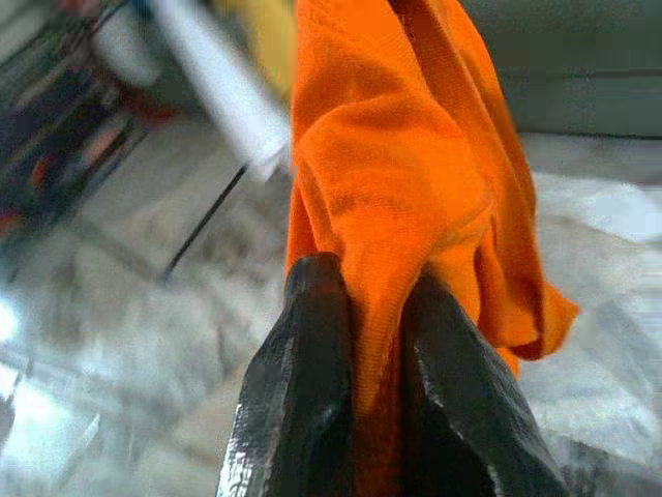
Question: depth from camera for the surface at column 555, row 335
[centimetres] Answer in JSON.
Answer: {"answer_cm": 16}

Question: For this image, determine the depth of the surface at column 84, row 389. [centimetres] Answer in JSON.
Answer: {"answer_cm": 105}

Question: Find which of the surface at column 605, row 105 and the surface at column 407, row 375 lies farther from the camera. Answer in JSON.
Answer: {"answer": "surface at column 605, row 105"}

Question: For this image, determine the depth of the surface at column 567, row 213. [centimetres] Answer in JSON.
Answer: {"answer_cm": 89}

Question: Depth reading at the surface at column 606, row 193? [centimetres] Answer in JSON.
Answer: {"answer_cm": 89}

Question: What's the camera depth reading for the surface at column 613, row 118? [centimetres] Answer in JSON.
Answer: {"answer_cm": 87}

